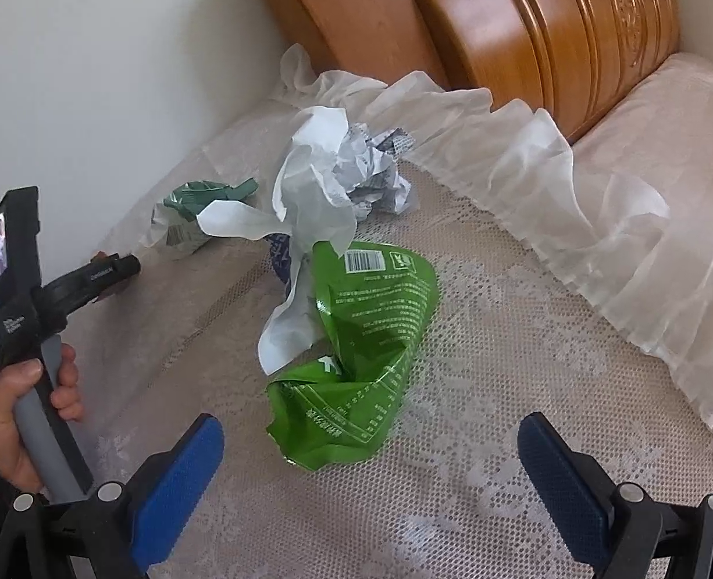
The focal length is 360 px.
<question>From where this photo was taken, how far away is pixel column 451, row 215?</question>
<answer>Approximately 8.0 inches</answer>
<question>Find the depth of pixel column 380, row 85.</question>
<answer>Approximately 12.8 inches</answer>
<question>Please tell me the depth of pixel column 624, row 264 as seen from the camera.</question>
<answer>Approximately 5.6 inches</answer>
<question>What distance is pixel column 488, row 285 from the camera at?</question>
<answer>Approximately 6.9 inches</answer>
<question>Give me the range from the camera to pixel column 513, row 448.</question>
<answer>Approximately 5.2 inches</answer>
<question>What's the distance to pixel column 471, row 433 from the camera position?</question>
<answer>Approximately 5.5 inches</answer>
<question>Pixel column 624, row 264 is how far from pixel column 385, row 64?</question>
<answer>Approximately 13.6 inches</answer>
<question>I want to know how far pixel column 385, row 64 is from the camera.</question>
<answer>Approximately 14.2 inches</answer>
